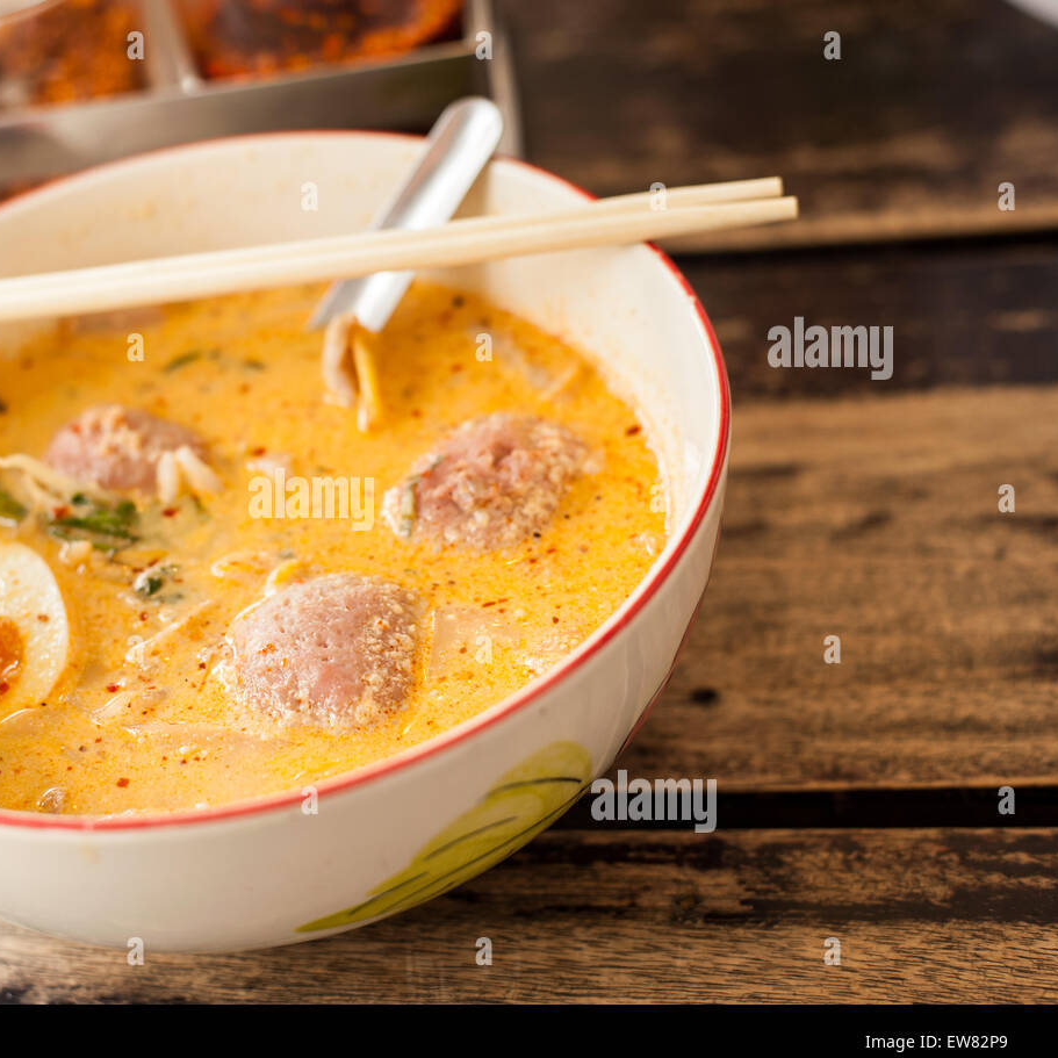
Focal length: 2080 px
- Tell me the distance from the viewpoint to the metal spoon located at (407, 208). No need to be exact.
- 41 centimetres
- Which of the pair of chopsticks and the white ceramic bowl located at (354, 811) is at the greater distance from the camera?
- The pair of chopsticks
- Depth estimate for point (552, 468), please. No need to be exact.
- 38 centimetres
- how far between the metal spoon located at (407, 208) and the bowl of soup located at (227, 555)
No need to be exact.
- 8 centimetres
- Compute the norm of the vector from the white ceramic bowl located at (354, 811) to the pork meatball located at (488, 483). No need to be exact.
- 9 centimetres
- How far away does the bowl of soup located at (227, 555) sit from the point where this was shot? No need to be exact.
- 38 centimetres
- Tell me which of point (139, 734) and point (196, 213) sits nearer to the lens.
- Point (139, 734)
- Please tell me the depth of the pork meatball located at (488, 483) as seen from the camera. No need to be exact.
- 38 centimetres
